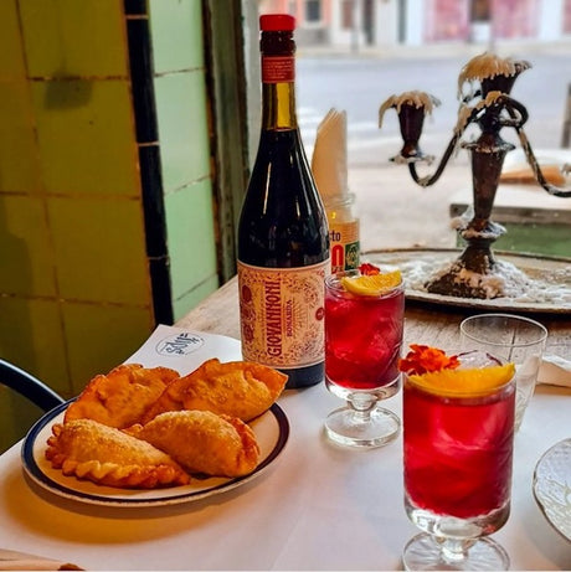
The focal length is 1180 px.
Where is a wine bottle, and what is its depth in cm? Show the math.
Position in the image: (282, 230)
Edge pixels: (274, 14), (289, 386)
Size in the image = √((289 − 274)² + (386 − 14)²) = 372 px
Actual size ≈ 30.1 cm
Distance = focal length × actual size ÷ size in the image = 1180 × 30.1 ÷ 372 = 95.5 cm
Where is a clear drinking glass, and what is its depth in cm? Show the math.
Position in the image: (363, 361)
Edge pixels: (359, 271), (364, 447)
Size in the image = √((364 − 359)² + (447 − 271)²) = 176 px
Actual size ≈ 13.3 cm
Distance = focal length × actual size ÷ size in the image = 1180 × 13.3 ÷ 176 = 89.2 cm
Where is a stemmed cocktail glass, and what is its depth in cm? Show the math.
Position in the image: (458, 460)
Edge pixels: (456, 567), (461, 354)
Size in the image = √((461 − 456)² + (567 − 354)²) = 213 px
Actual size ≈ 13.3 cm
Distance = focal length × actual size ÷ size in the image = 1180 × 13.3 ÷ 213 = 73.7 cm
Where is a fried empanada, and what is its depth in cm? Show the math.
Position in the image: (222, 390)
Edge pixels: (143, 416), (287, 379)
Size in the image = √((287 − 143)² + (416 − 379)²) = 149 px
Actual size ≈ 11.0 cm
Distance = focal length × actual size ÷ size in the image = 1180 × 11.0 ÷ 149 = 87.1 cm
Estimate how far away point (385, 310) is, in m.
0.88
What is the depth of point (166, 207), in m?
1.38
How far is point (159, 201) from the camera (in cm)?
136.5
